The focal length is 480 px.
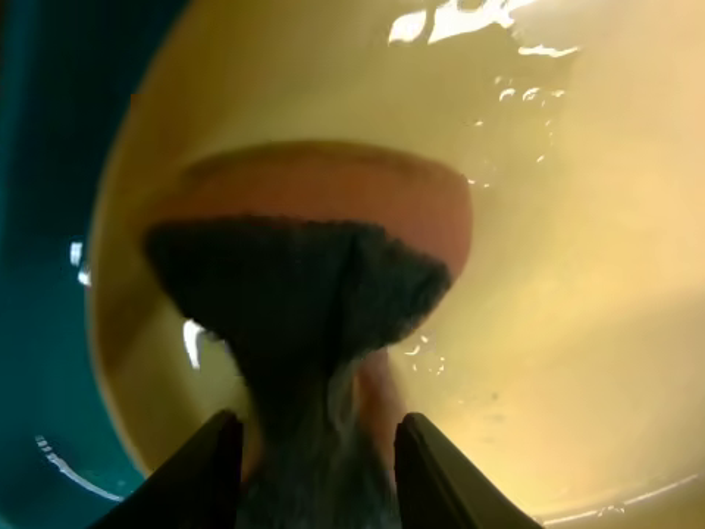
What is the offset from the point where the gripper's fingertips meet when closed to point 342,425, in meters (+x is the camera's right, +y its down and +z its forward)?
(0.005, 0.001, 0.008)

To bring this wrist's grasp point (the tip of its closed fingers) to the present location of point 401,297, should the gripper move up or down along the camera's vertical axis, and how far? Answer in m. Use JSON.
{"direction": "up", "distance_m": 0.027}

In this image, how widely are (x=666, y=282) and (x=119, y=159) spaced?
12.6cm

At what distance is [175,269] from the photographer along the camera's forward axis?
0.10 meters

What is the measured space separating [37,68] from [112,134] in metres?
0.01

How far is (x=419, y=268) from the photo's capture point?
4.17 inches

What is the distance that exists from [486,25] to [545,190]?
36mm

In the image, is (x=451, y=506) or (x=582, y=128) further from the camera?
(x=582, y=128)

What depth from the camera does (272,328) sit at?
0.329ft

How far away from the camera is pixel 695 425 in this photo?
139 millimetres

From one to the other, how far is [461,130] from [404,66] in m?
0.02

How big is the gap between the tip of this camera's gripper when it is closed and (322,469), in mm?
11

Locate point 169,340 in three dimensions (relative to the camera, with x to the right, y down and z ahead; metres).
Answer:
(-0.043, 0.018, 0.109)

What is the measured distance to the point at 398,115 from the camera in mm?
91

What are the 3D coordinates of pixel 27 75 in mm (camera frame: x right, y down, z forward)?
(-56, -33, 78)

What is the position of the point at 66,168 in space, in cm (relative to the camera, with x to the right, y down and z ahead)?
(-5.5, -1.9, 8.8)

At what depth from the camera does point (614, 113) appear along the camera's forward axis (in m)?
0.10

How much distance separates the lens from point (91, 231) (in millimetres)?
96

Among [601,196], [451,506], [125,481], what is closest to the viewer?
[451,506]

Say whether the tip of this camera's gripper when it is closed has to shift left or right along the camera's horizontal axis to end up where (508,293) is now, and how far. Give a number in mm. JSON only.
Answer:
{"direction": "right", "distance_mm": 44}

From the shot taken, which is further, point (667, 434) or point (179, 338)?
point (667, 434)

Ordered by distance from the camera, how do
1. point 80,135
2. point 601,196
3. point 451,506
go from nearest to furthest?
point 451,506, point 80,135, point 601,196

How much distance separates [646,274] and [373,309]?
0.07 m

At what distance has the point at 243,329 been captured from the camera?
10.1cm

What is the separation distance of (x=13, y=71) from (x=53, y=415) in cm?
8.4

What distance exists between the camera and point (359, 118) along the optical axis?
0.09 m

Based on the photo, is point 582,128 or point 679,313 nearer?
point 582,128
